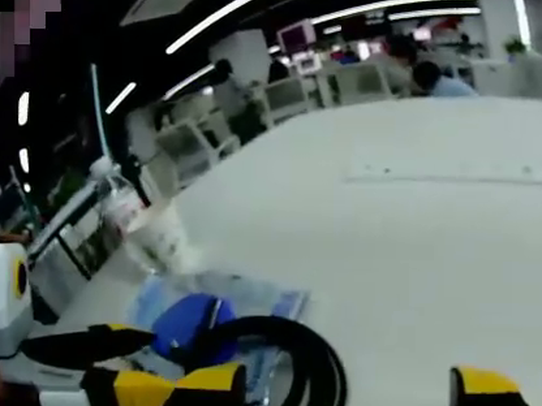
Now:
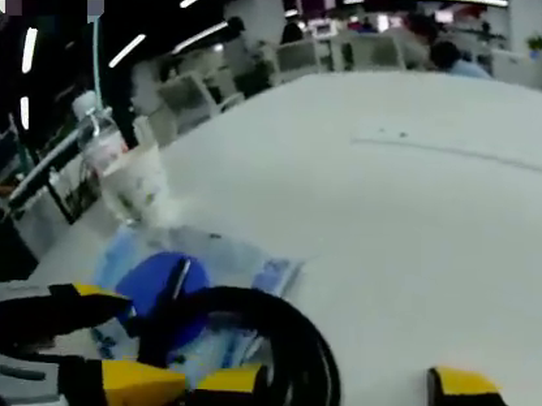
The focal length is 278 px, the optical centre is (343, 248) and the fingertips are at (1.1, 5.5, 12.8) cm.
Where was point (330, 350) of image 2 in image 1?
[338, 357]
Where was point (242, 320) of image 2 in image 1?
[267, 340]
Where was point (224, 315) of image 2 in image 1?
[251, 338]
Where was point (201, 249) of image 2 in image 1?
[225, 289]
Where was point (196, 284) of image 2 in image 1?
[225, 317]
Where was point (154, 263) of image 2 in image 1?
[185, 304]
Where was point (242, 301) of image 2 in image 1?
[266, 325]
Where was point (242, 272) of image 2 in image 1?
[262, 304]
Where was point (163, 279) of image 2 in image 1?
[198, 316]
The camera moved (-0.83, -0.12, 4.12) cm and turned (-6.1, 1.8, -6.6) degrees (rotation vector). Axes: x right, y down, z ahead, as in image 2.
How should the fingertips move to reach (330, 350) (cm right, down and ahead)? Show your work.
In image 1: (338, 357)
Lens distortion: small
Without the rotation = (338, 357) rotated by (6.1, -1.8, 6.6) degrees = (319, 323)
Shift in y = 323 - 350 = -27 px
Pixels from centre = 323 - 248 = 75 px
Depth = (focal length · move down - pixels from centre · move ahead) / shift = (278 · (-0.12) - 75 · 4.12) / (-27) = (-33.36 - 309) / (-27) = -342.36 / (-27) = 12.7 cm
Right of the camera ≈ -0.6 cm
Down from the camera ≈ 5.0 cm
Offset = (right, down, depth) - fingertips = (-0.6, 5.0, 12.7) - (1.1, 5.5, 12.8) = (-1.7, -0.5, -0.1) cm
Between the fingers? yes
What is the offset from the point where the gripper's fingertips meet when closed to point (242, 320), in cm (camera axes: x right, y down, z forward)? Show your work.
In image 1: (267, 340)
Lens distortion: too large to triangulate
Estimated depth ≈ 13.8 cm
Right of the camera ≈ -5.4 cm
Down from the camera ≈ 3.9 cm
Offset = (right, down, depth) - fingertips = (-5.4, 3.9, 13.8) - (1.1, 5.5, 12.8) = (-6.5, -1.6, 1.0) cm
Between the fingers? no
